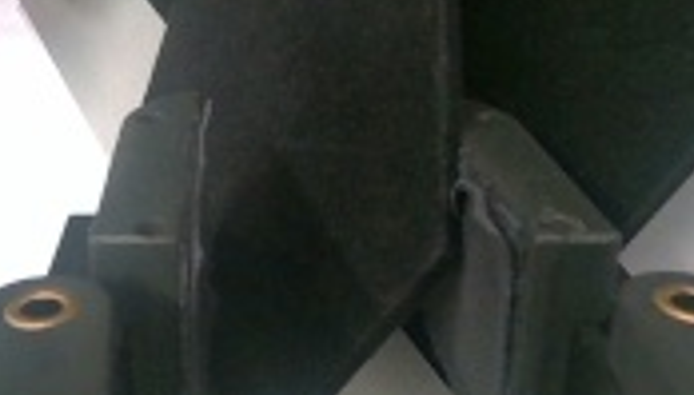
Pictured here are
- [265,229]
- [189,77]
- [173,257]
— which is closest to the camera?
[173,257]

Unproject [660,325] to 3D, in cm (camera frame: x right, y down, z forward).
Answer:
(2.3, 0.9, 6.8)

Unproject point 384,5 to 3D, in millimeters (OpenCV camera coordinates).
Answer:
(4, -21, 95)

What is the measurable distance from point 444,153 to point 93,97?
0.364ft

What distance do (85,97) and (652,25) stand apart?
0.402ft

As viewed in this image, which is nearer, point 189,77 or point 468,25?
point 468,25

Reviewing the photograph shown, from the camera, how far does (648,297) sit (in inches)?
2.80

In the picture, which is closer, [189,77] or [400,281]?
[400,281]

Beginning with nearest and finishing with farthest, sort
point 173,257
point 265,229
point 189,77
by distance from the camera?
point 173,257 → point 265,229 → point 189,77

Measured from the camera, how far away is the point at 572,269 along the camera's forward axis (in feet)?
0.237

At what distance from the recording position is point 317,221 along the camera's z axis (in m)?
0.092

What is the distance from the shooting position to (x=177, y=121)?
89 millimetres

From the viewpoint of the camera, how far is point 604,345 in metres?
0.072

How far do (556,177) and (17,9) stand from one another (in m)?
0.170

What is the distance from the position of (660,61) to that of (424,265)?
0.031 metres

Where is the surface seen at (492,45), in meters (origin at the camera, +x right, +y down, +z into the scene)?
(0.016, -0.017, 0.099)

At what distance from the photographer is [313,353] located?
8.7 cm

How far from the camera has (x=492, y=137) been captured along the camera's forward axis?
3.47 inches

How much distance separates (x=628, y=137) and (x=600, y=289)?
21 mm

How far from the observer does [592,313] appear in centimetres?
7.4

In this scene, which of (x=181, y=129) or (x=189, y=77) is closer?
(x=181, y=129)

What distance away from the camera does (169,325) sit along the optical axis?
71mm

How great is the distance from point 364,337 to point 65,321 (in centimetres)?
3.0
